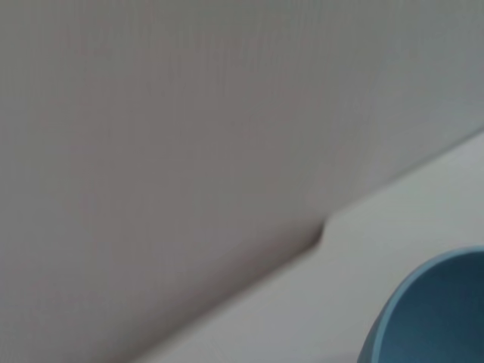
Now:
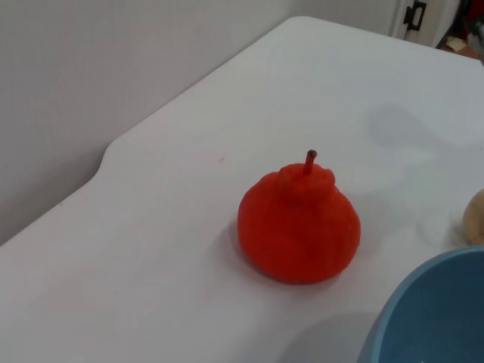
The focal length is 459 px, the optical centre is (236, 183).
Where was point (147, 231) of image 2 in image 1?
[364, 300]
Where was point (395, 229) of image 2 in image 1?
out of view
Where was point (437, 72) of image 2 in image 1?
out of view
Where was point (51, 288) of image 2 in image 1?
[283, 329]
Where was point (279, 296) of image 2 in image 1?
out of view
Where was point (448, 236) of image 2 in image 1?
out of view
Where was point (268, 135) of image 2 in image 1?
[481, 234]
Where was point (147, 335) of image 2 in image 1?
out of view
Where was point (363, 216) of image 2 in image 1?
out of view
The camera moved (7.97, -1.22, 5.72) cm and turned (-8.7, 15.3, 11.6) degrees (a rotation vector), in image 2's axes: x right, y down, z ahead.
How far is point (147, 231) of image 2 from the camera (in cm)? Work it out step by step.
In image 1: (364, 300)
Lens distortion: small
With the camera's turn undone = (364, 300) rotated by (8.7, -15.3, -11.6) degrees = (250, 211)
Parallax in x = 250 − 147 = 103 px
Pixels from centre = 250 − 236 = 14 px
Depth = (focal length × move right − pixels from centre × move ahead) ÷ parallax = (459 × 7.97 − 14 × 5.72) ÷ 103 = (3658.23 − 80.08) ÷ 103 = 3578.15 ÷ 103 = 34.7 cm
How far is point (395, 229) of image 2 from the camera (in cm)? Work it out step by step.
In image 1: out of view, so can't triangulate
Estimated depth ≈ 35.7 cm
